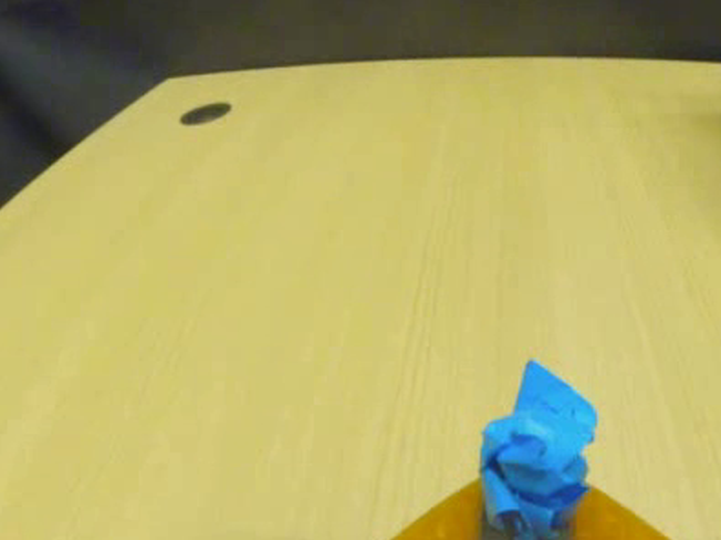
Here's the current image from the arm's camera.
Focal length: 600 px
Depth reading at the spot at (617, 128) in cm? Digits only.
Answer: 45.4
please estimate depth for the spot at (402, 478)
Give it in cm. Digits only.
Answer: 22.7
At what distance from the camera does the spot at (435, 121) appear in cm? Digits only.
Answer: 51.1
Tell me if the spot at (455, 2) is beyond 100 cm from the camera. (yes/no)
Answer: no
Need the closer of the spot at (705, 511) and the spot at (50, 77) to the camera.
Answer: spot at (705, 511)
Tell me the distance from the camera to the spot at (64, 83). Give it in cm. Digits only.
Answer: 80.5
